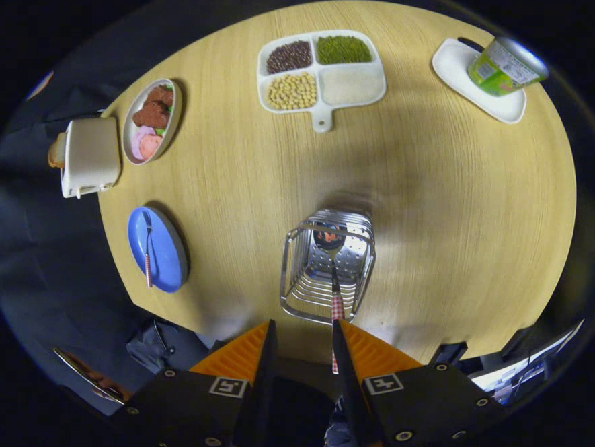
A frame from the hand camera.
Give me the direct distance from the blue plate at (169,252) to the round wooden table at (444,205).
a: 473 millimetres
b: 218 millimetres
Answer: a
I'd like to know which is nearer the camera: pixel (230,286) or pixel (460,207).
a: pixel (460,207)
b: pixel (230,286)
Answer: a
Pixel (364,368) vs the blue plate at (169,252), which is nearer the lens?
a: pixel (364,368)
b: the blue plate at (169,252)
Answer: a
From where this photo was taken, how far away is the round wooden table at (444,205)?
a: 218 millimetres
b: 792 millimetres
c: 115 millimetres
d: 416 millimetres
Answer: a
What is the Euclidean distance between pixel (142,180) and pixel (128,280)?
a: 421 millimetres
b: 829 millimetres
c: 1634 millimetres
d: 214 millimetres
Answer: a
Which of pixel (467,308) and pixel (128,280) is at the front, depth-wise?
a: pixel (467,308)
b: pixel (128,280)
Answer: a
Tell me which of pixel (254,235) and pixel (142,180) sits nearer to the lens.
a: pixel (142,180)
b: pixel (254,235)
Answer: b
